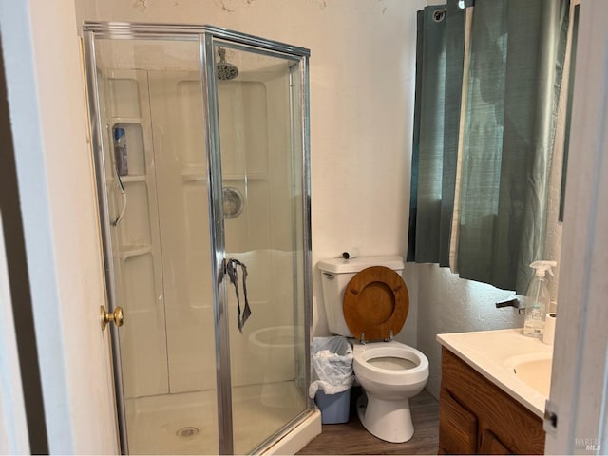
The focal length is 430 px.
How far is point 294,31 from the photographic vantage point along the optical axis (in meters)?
2.45

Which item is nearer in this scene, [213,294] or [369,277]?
[213,294]

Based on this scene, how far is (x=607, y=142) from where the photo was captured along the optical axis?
57 cm

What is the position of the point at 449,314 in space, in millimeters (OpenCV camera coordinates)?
(851, 507, 2510)

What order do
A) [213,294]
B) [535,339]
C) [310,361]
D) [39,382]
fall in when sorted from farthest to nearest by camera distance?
[310,361]
[213,294]
[535,339]
[39,382]

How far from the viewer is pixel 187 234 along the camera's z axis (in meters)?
2.33

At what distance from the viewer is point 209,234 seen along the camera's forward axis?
1.97 m

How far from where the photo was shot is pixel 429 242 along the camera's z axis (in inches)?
100

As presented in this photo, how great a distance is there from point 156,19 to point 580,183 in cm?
229

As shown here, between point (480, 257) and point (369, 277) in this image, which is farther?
point (369, 277)

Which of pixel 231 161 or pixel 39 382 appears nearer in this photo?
pixel 39 382

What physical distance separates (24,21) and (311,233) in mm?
1898

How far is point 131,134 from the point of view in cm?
216

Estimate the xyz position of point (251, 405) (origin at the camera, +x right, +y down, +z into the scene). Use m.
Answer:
(-0.28, 0.93, 2.25)

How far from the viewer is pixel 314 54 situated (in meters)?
2.49

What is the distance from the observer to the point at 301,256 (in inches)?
93.0

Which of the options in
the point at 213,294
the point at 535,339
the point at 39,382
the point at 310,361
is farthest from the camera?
the point at 310,361

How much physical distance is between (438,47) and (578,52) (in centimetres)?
193

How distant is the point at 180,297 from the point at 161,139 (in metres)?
0.87

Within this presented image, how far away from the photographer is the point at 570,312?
0.64 m

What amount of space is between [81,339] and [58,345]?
121mm

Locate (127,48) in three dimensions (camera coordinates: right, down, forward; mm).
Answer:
(-819, -832, 1998)

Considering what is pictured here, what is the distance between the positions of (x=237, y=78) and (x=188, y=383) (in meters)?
1.64
